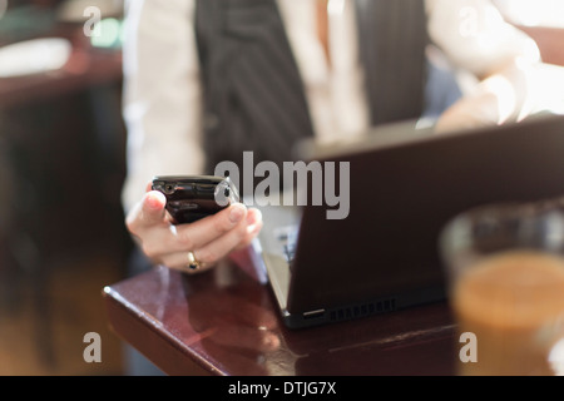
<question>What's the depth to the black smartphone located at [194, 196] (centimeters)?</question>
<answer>78.0</answer>
